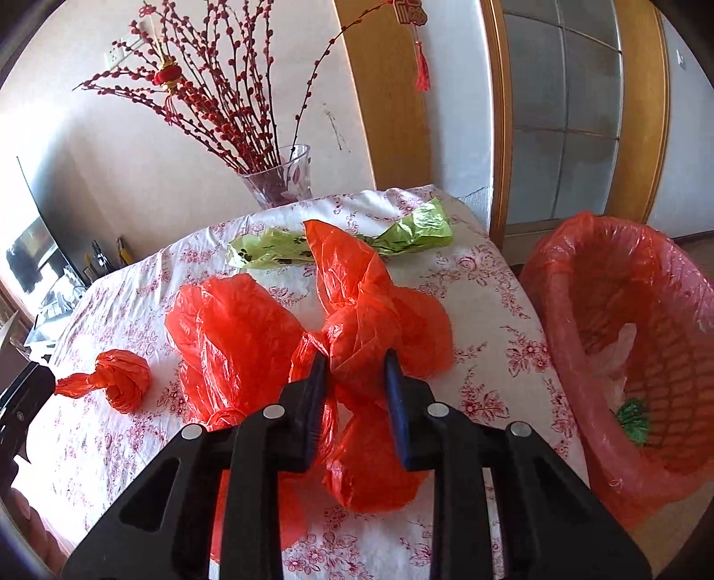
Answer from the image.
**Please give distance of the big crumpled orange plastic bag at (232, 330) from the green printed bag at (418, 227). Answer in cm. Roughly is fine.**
16 centimetres

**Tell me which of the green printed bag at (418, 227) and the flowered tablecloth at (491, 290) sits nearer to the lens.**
The flowered tablecloth

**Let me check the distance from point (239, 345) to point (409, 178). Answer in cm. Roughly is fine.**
69 centimetres

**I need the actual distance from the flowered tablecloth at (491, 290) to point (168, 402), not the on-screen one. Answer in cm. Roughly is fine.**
27 centimetres

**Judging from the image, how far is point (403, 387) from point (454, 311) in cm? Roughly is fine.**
11 centimetres

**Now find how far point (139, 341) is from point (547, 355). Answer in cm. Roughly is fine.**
36 centimetres

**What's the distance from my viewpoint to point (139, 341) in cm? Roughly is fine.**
22 centimetres

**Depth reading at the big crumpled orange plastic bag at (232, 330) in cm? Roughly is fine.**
15 centimetres

